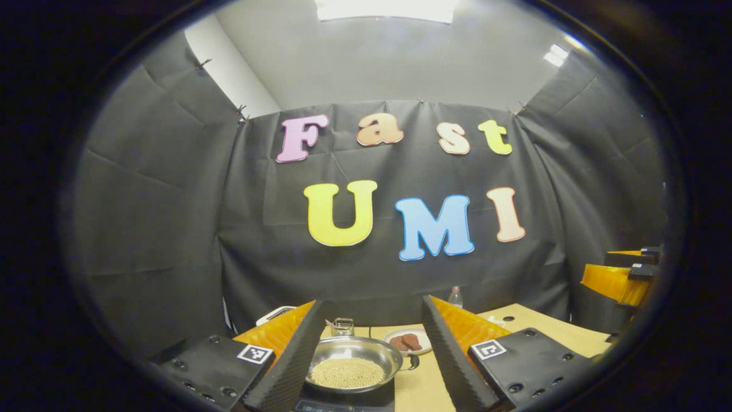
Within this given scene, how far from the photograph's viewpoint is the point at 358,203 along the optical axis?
0.944 meters

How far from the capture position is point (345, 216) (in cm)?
94.2

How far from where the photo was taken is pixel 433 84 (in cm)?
211.1

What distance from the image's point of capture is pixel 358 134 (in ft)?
3.587

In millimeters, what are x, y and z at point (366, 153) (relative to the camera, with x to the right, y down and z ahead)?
(2, -319, 1039)

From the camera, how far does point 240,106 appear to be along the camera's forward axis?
1216mm

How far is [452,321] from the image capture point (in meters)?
0.091

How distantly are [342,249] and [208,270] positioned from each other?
714 mm

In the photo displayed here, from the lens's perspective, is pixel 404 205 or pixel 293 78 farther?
pixel 293 78

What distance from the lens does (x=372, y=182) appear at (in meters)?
0.973

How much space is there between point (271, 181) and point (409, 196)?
0.741 metres

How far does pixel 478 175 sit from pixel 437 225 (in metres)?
0.430

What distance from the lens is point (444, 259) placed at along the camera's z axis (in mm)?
866

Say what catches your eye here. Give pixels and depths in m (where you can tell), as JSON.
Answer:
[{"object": "glass jar", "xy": [343, 326]}, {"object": "steel pot", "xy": [353, 361]}, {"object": "short dark handle", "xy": [413, 362], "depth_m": 0.440}]

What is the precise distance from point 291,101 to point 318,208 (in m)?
2.607

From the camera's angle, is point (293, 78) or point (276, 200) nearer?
point (276, 200)

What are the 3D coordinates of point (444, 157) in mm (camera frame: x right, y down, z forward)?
(434, -309, 1021)

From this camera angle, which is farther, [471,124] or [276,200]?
[471,124]
